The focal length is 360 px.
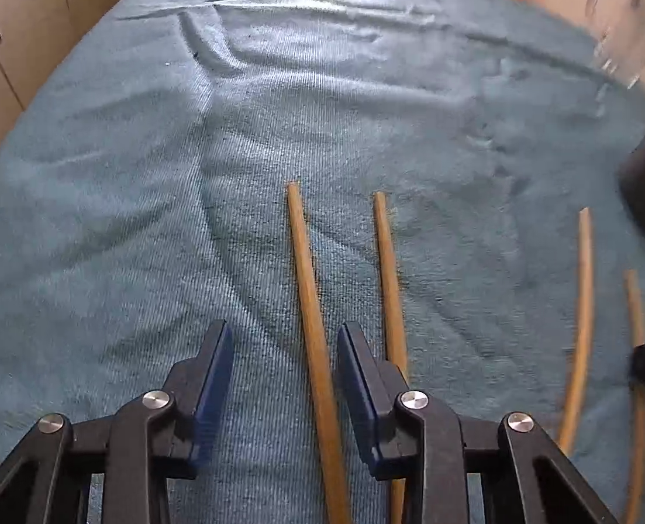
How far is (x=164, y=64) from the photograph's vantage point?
19.3cm

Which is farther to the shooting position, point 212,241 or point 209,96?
point 209,96

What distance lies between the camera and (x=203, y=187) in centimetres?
15.3

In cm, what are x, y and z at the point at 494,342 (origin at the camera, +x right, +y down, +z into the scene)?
(7.3, 3.4, 13.7)

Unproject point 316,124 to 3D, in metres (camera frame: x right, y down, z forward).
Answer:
(-0.002, -0.072, 0.179)

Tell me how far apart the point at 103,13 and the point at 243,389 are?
5.046 ft

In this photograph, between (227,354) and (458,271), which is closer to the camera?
(227,354)

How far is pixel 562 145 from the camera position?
0.676ft

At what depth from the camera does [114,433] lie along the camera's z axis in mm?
60

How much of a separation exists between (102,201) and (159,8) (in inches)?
8.47

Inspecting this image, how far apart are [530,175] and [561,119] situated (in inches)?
3.78

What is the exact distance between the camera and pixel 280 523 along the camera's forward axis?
98mm

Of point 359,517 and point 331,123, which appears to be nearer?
point 359,517

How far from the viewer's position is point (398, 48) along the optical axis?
8.96 inches

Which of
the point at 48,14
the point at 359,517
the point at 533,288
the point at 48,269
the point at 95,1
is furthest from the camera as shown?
the point at 95,1

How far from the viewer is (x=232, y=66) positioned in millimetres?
196

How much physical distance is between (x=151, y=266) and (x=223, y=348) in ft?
0.18

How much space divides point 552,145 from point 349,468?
0.23 metres

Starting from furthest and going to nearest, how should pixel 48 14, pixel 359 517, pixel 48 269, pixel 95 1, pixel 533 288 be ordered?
pixel 95 1 → pixel 48 14 → pixel 533 288 → pixel 48 269 → pixel 359 517

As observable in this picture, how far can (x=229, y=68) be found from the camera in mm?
194

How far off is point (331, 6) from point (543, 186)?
224 mm

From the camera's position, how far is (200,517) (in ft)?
0.31

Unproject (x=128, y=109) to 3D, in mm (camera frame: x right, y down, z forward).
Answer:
(-110, -87, 171)
